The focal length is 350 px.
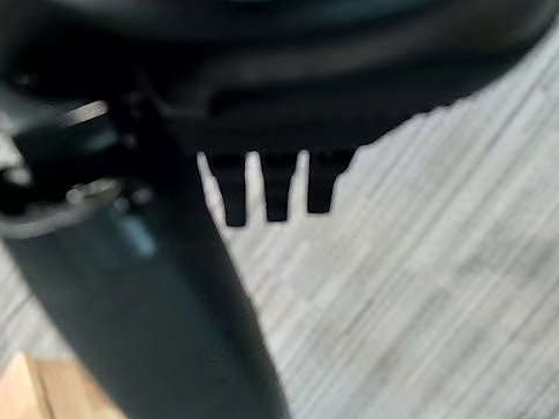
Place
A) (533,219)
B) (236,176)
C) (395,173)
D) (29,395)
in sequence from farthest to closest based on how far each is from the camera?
(395,173)
(533,219)
(29,395)
(236,176)

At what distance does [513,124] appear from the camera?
612 mm

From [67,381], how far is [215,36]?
0.573 m

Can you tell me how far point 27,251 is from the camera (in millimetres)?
58

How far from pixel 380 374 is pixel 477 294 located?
219mm

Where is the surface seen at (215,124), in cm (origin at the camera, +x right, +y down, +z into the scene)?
(-1.2, -1.6, 6.7)

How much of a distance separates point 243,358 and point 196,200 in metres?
0.037

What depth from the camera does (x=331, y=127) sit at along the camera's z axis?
7.3cm

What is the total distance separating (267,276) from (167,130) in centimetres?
77.5

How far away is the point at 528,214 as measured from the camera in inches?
22.14

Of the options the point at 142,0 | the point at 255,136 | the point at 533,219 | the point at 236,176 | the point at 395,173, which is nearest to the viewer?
the point at 142,0

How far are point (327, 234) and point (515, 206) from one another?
0.342 metres

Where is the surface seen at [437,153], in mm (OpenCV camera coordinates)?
(300, -105, 670)

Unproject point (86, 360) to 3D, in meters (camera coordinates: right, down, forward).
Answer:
(-0.039, 0.031, 0.069)

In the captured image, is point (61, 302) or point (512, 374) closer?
point (61, 302)

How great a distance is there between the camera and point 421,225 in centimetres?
64.6

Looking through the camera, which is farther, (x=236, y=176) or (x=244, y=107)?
(x=236, y=176)

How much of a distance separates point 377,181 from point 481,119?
209 mm

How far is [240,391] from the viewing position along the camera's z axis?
7.7cm

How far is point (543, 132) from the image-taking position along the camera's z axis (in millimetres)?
583

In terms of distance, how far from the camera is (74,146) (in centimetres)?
6.1

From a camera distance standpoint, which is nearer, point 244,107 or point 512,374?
point 244,107

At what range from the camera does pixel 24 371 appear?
1.475 ft
